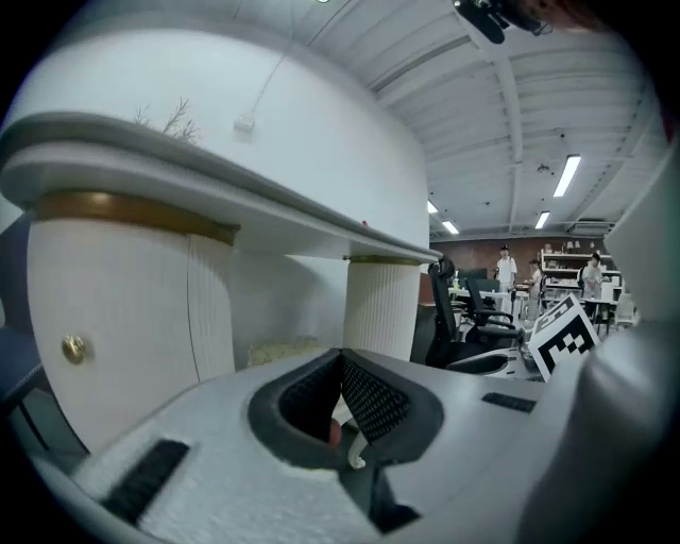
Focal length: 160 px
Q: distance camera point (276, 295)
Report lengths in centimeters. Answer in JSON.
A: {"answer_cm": 68.0}
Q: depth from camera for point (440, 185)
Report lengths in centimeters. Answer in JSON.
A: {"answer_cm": 277.0}
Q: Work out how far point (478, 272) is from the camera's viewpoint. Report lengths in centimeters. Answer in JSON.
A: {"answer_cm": 264.2}
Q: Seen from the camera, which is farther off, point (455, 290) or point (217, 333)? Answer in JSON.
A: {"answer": "point (455, 290)"}
